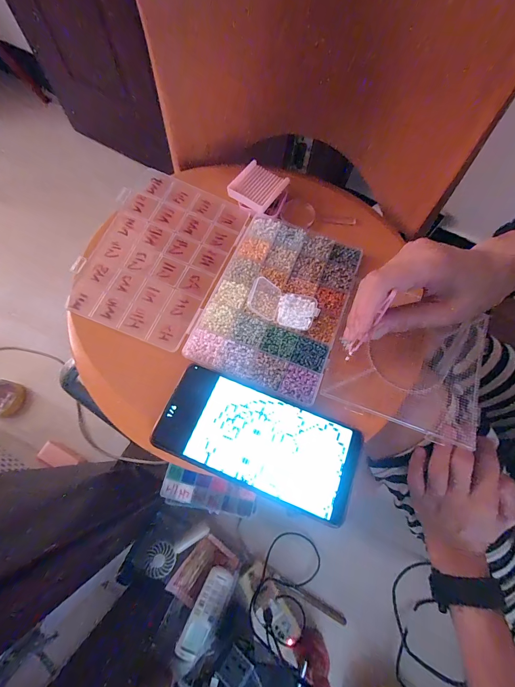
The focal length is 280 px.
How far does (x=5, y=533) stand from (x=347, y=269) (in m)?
0.563

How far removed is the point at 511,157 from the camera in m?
0.542

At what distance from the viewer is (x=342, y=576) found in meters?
0.570

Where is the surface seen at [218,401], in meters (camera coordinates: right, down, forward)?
(-0.034, 0.051, 0.249)

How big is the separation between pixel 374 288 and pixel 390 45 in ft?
0.742

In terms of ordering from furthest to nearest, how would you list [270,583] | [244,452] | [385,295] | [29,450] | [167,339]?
[29,450] > [270,583] > [167,339] > [244,452] > [385,295]

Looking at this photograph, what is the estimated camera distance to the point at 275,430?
0.240 m

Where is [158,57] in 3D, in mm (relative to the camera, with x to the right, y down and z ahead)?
(-97, -281, 278)

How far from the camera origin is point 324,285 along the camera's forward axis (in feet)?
0.974

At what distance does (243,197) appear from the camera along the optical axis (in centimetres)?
32.0

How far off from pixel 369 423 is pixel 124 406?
0.223 metres

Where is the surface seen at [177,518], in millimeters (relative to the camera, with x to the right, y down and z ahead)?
(-153, 335, 541)

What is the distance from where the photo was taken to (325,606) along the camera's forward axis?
1.798ft

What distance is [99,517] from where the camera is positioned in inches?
18.74

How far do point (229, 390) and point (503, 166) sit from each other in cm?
71.0

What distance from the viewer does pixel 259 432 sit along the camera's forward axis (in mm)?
239

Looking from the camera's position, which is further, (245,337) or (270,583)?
(270,583)

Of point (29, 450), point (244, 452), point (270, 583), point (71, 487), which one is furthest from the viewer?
point (29, 450)

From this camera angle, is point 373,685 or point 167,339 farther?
point 373,685

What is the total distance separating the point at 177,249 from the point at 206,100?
0.175 meters

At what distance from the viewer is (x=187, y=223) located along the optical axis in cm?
31.6

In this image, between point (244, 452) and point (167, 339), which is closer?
point (244, 452)

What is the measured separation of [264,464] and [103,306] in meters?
0.216
